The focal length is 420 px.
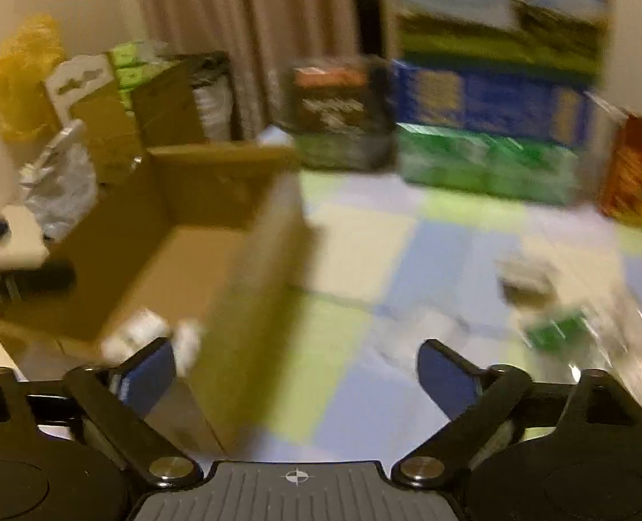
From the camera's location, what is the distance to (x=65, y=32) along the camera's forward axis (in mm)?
1416

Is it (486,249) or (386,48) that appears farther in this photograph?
(386,48)

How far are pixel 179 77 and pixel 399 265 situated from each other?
45.94 inches

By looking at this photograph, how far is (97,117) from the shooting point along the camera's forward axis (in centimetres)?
110.9

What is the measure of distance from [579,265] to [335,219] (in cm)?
33.1

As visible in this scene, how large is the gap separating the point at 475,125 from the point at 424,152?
84 mm

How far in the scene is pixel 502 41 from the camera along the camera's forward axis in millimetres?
438

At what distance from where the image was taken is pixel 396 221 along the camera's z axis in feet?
1.858

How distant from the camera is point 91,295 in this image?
42.7 centimetres

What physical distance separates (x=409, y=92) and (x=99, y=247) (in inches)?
17.29

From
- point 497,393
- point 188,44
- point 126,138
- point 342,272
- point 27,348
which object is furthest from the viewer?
point 188,44

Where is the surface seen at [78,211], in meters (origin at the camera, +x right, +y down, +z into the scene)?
(-0.695, -0.138, 1.088)

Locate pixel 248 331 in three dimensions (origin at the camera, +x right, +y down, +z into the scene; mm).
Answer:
(-60, 59, 353)

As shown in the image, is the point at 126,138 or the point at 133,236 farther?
the point at 126,138

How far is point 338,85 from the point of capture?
1.886 feet

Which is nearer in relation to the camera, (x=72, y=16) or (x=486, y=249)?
(x=486, y=249)

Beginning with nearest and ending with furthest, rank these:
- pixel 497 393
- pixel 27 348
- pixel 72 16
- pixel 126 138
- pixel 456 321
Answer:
pixel 497 393 → pixel 27 348 → pixel 456 321 → pixel 126 138 → pixel 72 16

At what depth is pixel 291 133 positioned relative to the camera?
63.5 centimetres

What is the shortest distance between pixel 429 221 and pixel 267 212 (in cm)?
25.8

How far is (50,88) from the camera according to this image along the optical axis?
1.157 m

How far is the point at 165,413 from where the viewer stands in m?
0.276

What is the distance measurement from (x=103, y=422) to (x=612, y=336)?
41.5 centimetres

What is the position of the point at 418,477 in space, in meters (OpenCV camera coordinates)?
(0.015, 0.032, 0.057)
